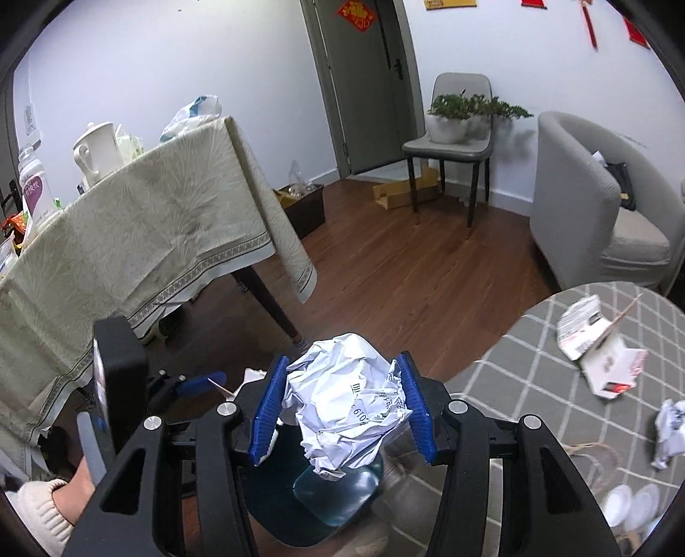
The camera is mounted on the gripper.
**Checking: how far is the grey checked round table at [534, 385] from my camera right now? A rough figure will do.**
approx. 0.14 m

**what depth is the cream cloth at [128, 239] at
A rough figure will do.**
approx. 0.33 m

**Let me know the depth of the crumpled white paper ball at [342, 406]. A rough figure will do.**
approx. 0.09 m

